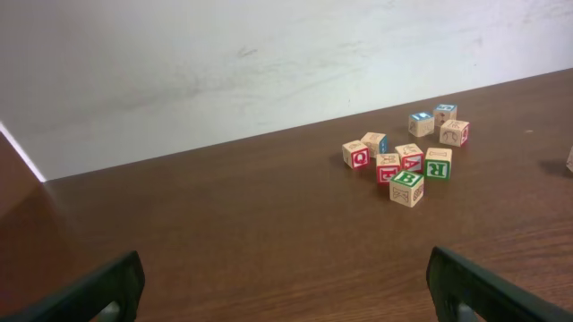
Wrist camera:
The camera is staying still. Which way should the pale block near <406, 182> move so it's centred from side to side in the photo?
Left.

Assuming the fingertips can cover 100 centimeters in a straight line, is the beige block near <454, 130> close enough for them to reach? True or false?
True.

